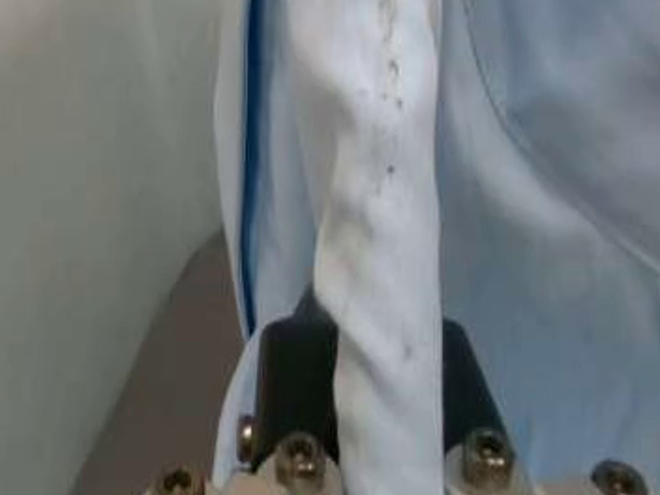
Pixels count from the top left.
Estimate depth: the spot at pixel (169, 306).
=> 838 mm from the camera.
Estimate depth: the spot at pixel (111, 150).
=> 730 mm from the camera.
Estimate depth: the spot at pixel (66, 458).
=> 670 mm from the camera.
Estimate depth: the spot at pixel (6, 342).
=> 583 mm from the camera.
